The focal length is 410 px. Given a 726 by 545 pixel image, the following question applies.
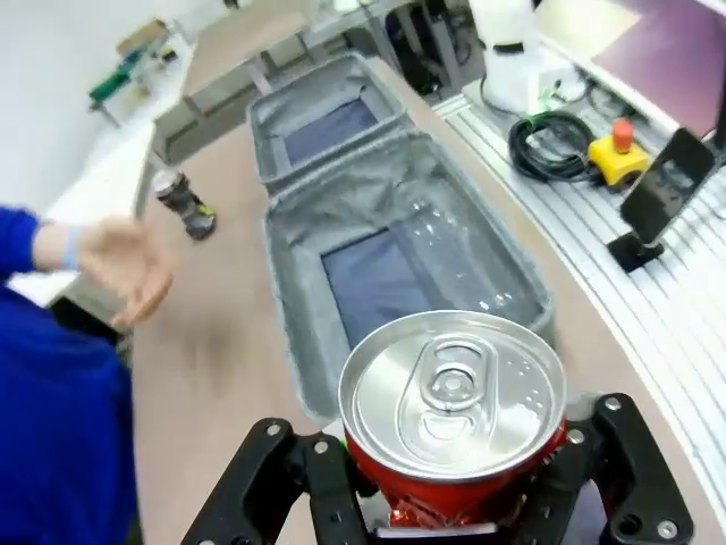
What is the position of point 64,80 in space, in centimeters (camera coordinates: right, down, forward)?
(-199.3, -132.3, 198.5)

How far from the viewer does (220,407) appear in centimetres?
46.4

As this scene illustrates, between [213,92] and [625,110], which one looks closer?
[625,110]

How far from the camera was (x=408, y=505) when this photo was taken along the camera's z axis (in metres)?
0.09

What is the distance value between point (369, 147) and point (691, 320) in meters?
0.48

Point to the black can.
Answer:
(184, 203)

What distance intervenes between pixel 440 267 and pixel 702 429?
388 millimetres

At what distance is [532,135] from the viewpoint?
0.67 metres

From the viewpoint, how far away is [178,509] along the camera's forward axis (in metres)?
0.41

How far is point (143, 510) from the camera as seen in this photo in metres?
0.42

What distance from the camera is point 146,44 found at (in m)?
1.61

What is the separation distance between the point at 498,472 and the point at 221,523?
0.06 metres

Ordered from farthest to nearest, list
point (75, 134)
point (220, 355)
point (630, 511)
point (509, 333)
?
point (75, 134), point (220, 355), point (509, 333), point (630, 511)

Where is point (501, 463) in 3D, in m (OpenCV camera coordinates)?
(0.031, 0.041, 0.082)

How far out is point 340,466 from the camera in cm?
10.0

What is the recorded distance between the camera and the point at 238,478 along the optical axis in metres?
0.10

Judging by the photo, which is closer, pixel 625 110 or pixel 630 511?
pixel 630 511

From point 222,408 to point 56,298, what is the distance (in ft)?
2.40
